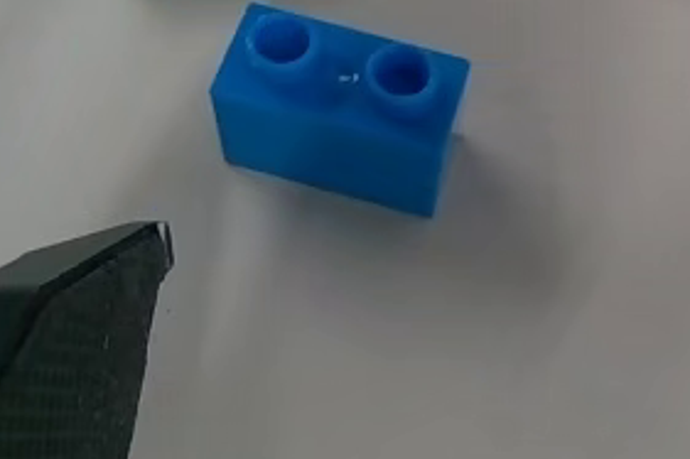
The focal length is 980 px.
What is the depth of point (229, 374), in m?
0.132
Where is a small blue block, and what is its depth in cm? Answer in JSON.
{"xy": [332, 109], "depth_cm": 13.3}
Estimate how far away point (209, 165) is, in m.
0.148
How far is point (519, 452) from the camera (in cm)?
12.9
